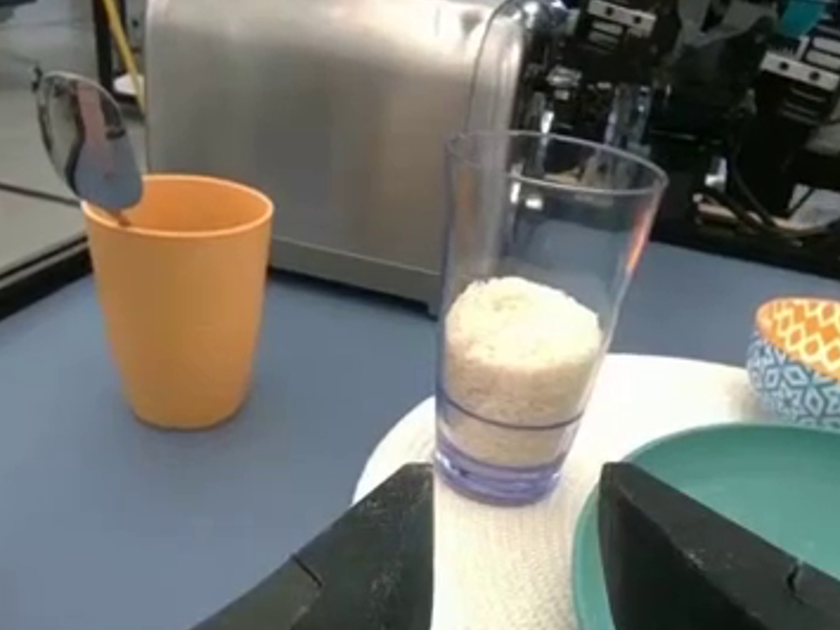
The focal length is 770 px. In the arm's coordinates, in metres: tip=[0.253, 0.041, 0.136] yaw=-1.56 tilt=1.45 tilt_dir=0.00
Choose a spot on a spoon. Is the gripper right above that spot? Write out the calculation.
Spoon: pixel (105, 143)
Spot straight below the gripper: below the image
Offset right in the image ≈ -0.139 m
Offset up in the image ≈ 0.200 m
Image right, in the arm's axes = (cos(yaw), sin(yaw)) = (cos(-1.56), sin(-1.56)) = (0.011, -1.000)
Image up, in the arm's axes = (-sin(yaw), cos(yaw)) = (1.000, 0.011)
Move = offset right * image right + offset up * image up = -0.139 * (0.011, -1.000) + 0.200 * (1.000, 0.011) = (0.198, 0.141) m
New position = tip + move = (0.253, 0.041) + (0.198, 0.141) = (0.451, 0.182) m
Distance to move = sqrt(0.198^2 + 0.141^2) = 0.243 m
Lined up (within 0.02 m)? 0.243 >= 0.02, so no
